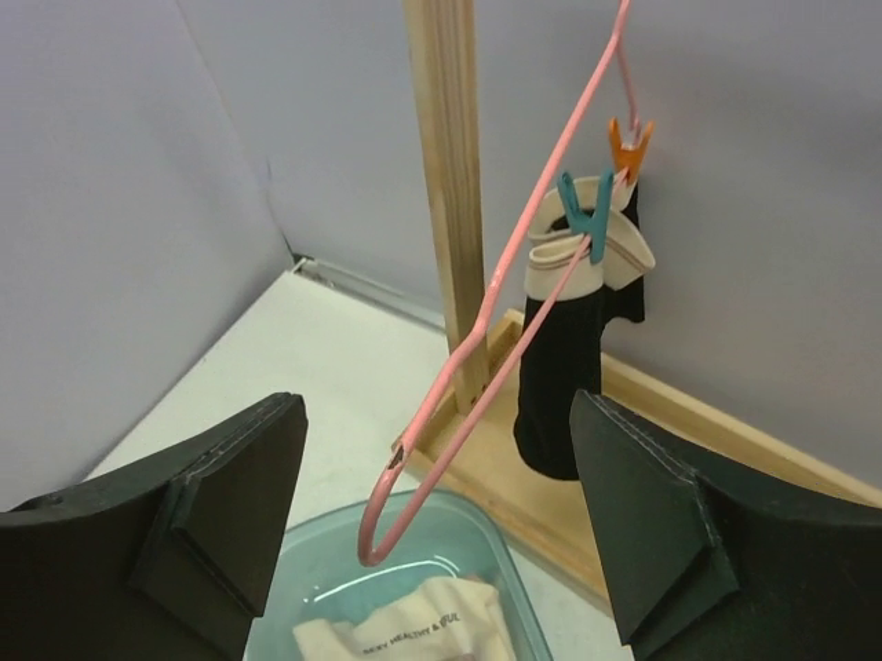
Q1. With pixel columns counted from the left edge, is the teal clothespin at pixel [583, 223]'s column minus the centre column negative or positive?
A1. Positive

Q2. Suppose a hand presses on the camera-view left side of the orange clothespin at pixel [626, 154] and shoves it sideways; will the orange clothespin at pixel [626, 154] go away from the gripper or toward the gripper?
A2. Away from the gripper

